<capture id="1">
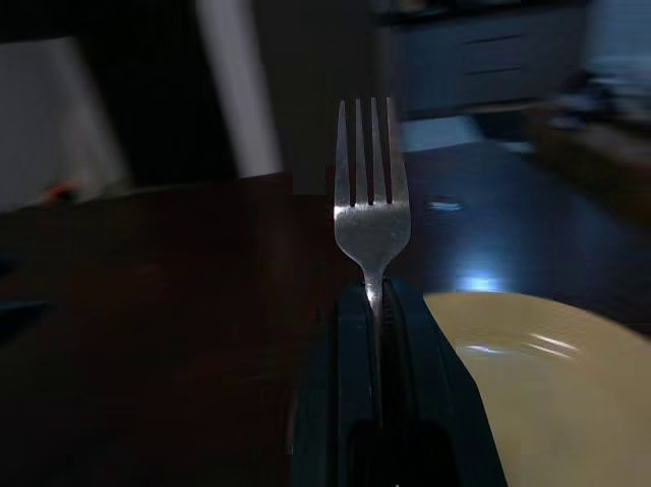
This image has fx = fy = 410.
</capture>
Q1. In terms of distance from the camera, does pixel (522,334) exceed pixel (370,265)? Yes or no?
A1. yes

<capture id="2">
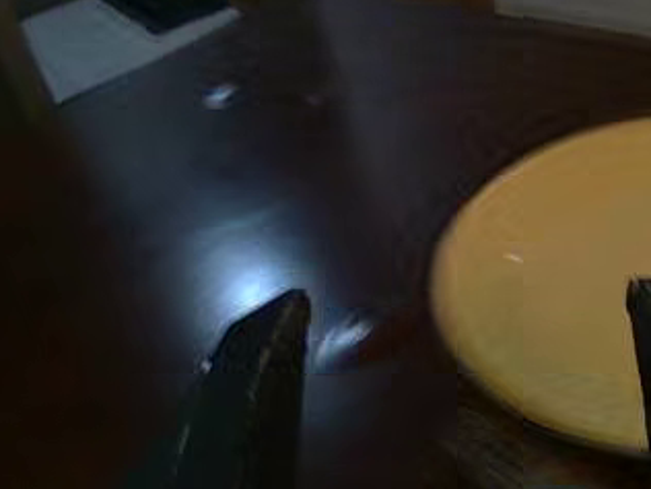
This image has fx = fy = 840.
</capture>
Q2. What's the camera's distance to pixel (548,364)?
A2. 12 inches

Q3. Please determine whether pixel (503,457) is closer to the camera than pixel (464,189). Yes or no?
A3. yes

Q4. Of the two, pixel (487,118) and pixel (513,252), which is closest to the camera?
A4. pixel (513,252)

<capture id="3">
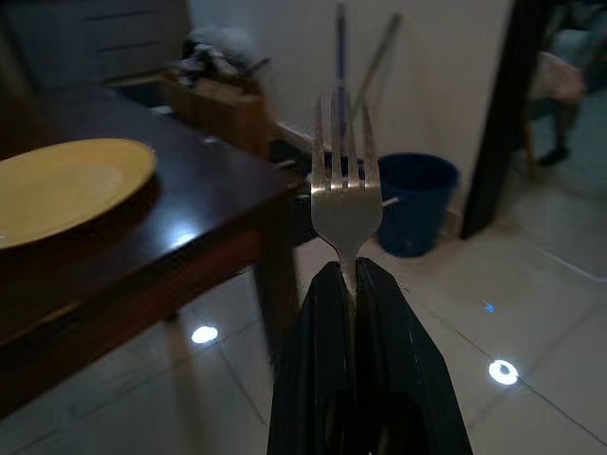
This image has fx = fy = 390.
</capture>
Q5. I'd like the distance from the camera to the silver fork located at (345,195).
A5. 5 inches

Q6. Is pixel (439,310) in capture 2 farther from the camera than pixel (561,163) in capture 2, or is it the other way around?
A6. pixel (561,163) in capture 2

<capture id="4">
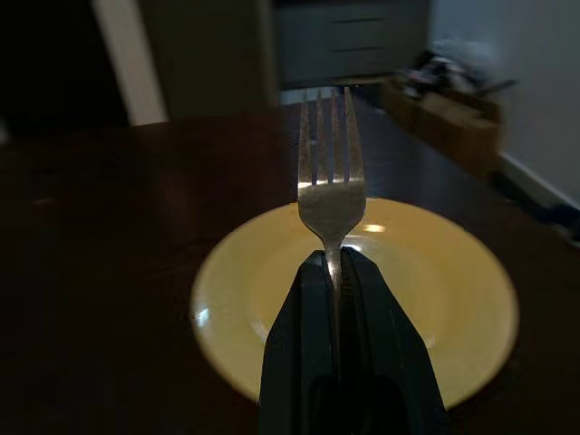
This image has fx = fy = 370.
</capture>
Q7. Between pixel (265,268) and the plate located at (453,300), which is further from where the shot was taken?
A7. pixel (265,268)

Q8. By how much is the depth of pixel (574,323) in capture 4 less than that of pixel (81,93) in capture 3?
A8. 25 inches

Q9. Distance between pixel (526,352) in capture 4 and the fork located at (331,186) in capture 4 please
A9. 6 inches

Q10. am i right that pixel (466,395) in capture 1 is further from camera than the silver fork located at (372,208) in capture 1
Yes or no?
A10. no

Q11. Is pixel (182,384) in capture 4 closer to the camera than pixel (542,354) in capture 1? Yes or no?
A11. yes

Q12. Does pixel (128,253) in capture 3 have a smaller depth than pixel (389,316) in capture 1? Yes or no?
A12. no

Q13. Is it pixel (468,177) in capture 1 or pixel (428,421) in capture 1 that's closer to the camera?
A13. pixel (428,421) in capture 1

